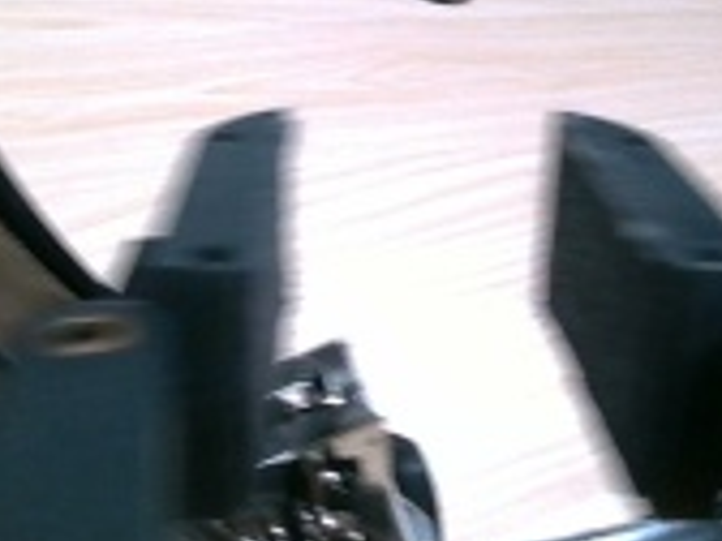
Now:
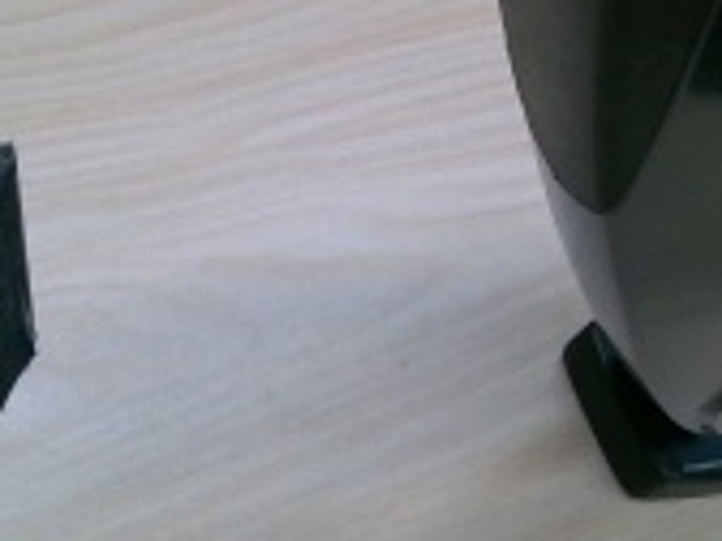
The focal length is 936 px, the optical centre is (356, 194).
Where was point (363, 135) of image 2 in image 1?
hidden
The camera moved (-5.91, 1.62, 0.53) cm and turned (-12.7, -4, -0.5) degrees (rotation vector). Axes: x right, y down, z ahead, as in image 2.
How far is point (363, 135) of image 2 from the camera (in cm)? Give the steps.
Same point in image 1: hidden, so can't triangulate
Estimated depth ≈ 28.4 cm
